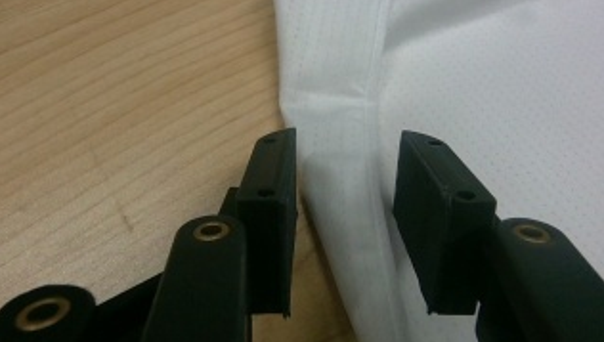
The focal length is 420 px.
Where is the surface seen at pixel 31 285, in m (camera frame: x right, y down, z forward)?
(-0.065, 0.027, 0.101)

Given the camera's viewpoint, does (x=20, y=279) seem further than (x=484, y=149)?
No

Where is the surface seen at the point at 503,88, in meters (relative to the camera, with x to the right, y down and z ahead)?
(0.067, -0.027, 0.135)

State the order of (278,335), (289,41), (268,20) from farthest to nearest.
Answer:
(268,20) > (289,41) > (278,335)

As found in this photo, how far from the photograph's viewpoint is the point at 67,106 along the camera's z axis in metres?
0.12

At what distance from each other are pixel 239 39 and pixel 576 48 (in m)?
0.12

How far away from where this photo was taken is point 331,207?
0.312 ft

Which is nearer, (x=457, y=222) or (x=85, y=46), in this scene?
(x=457, y=222)

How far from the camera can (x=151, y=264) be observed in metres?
0.10

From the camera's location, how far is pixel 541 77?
0.14 meters

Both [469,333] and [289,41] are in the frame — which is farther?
[289,41]

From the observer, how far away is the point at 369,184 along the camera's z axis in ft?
0.32

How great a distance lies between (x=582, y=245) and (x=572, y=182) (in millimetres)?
19

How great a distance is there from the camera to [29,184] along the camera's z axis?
113 millimetres

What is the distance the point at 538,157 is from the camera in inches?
4.88

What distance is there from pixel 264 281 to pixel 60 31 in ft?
0.39

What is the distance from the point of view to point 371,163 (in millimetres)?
100

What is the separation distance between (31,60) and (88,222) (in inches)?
2.47

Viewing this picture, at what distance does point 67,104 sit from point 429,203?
0.357 ft

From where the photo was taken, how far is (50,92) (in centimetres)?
12.7

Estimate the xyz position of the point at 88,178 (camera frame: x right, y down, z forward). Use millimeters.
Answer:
(-58, 2, 114)

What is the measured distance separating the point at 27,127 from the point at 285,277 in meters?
0.09

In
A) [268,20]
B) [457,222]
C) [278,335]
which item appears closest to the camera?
[457,222]
